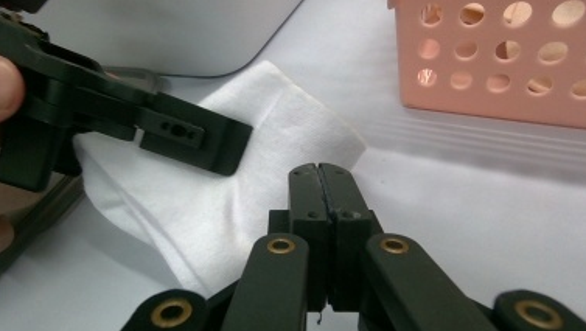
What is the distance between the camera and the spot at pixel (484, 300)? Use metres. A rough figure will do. 0.11 m
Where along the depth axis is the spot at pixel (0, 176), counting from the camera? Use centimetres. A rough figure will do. 12 cm
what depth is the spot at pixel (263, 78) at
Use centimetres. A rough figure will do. 13 cm
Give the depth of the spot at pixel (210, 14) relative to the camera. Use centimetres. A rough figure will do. 21 cm
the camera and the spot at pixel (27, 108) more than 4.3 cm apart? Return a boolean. true
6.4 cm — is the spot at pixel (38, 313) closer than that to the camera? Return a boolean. false
